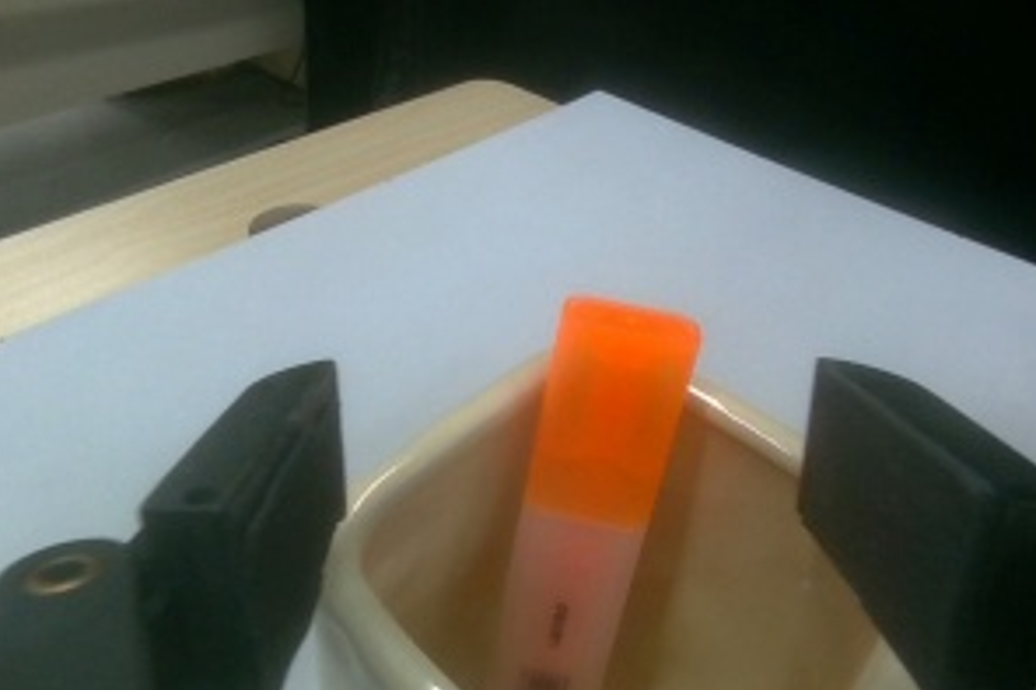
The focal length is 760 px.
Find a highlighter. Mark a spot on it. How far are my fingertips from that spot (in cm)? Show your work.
Where the fingertips would meet: at (565, 415), depth ~ 11.4 cm
Highlighter: at (628, 348), depth ~ 12.8 cm
Forward = object depth - fingertip depth = 12.8 - 11.4 = 1.4 cm
Right of the fingertips ~ 1.2 cm
Down from the fingertips ~ -1.0 cm
Distance = sqrt(forward**2 + right**2 + down**2) = sqrt(1.4**2 + 1.2**2 + (-1.0)**2) = 2.1 cm
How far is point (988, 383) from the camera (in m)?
0.330
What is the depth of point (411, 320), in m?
0.320
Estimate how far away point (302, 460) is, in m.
0.082
